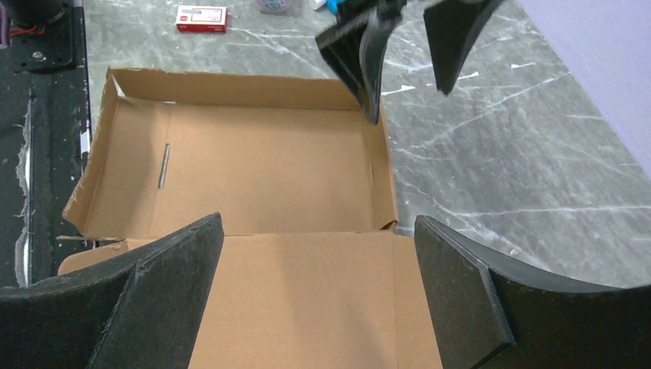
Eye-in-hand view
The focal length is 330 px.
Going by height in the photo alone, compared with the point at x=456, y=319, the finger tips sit higher.
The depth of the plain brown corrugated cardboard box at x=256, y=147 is 42.0cm.
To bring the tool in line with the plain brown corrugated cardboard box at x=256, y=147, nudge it left.
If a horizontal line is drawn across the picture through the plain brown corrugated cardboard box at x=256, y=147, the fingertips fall below it.
